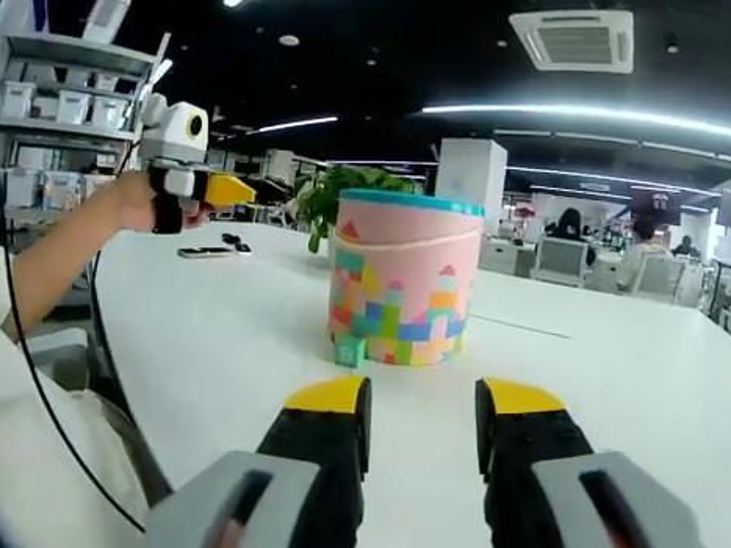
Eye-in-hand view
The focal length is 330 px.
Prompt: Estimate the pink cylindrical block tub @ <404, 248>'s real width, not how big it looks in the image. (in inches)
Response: Roughly 6.8 inches.

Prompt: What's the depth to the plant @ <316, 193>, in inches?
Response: Roughly 33.2 inches.

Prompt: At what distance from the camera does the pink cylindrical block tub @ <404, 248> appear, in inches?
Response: Roughly 14.3 inches.

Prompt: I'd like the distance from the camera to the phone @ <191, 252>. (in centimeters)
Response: Roughly 75.0 centimeters.

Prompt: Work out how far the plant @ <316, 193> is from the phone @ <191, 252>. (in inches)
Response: Roughly 15.4 inches.

